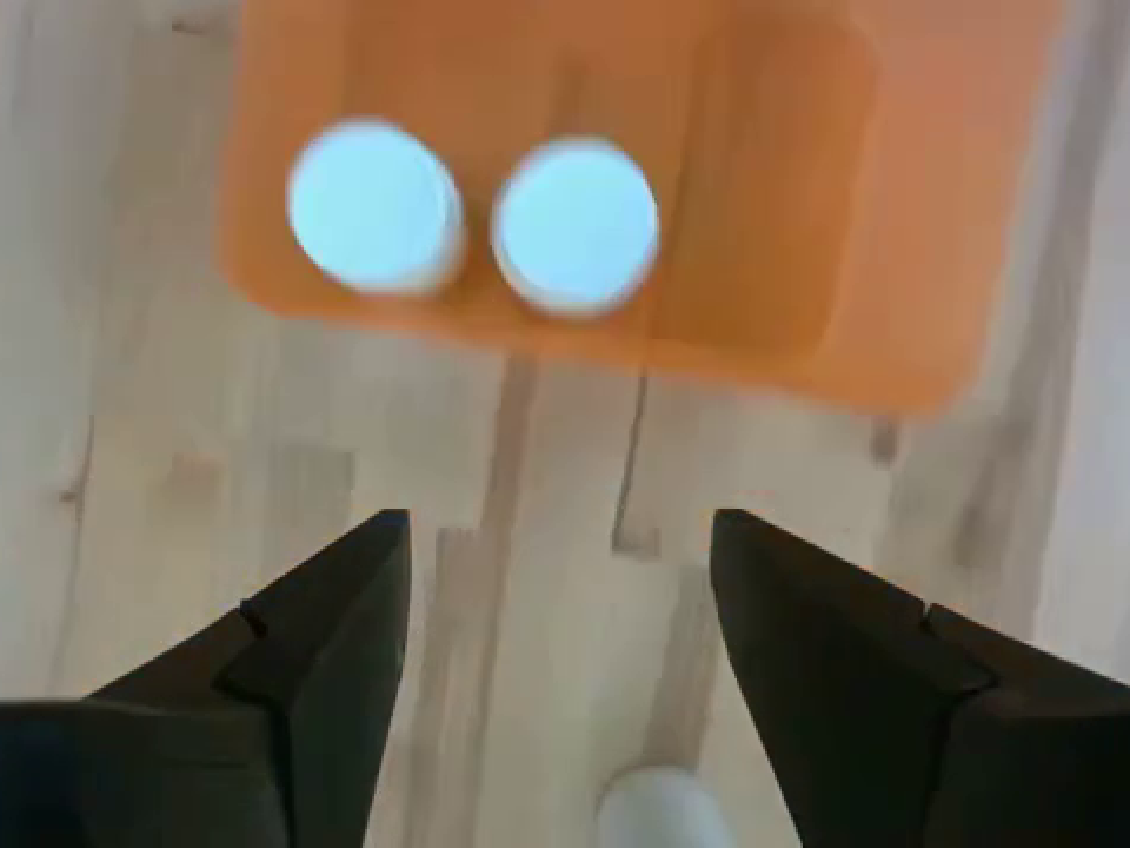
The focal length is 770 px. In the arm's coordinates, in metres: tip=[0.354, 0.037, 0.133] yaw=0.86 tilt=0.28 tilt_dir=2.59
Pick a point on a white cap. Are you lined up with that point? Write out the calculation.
White cap: at (660, 811)
Going straight down, the gripper lands at: (560, 446)
Offset right in the picture ≈ 0.037 m
Offset up in the picture ≈ -0.128 m
Picture right, in the arm's axes = (cos(yaw), sin(yaw)) = (cos(0.86), sin(0.86)) = (0.652, 0.758)
Picture up, in the arm's axes = (-sin(yaw), cos(yaw)) = (-0.758, 0.652)
Move = offset right * picture right + offset up * picture up = 0.037 * (0.652, 0.758) + (-0.128) * (-0.758, 0.652) = (0.121, -0.055) m
New position = tip + move = (0.354, 0.037) + (0.121, -0.055) = (0.475, -0.018) m
Distance to move = sqrt(0.121^2 + (-0.055)^2) = 0.133 m
Lined up (within 0.02 m)? 0.133 >= 0.02, so no
